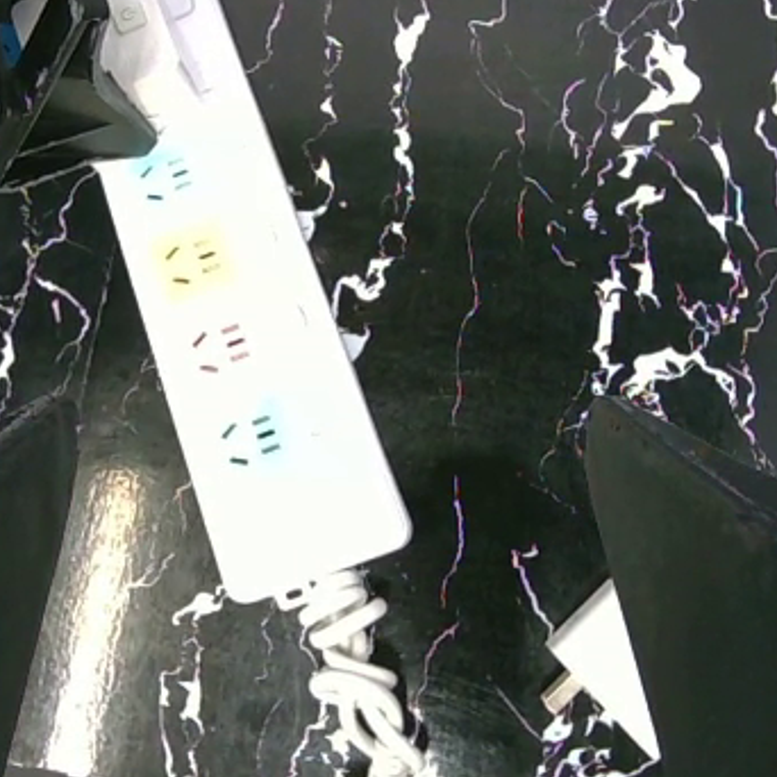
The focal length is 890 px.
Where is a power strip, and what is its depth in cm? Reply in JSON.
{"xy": [301, 505], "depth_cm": 36.1}
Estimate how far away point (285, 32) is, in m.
0.448
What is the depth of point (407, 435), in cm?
39.4
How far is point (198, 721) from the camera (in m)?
0.376
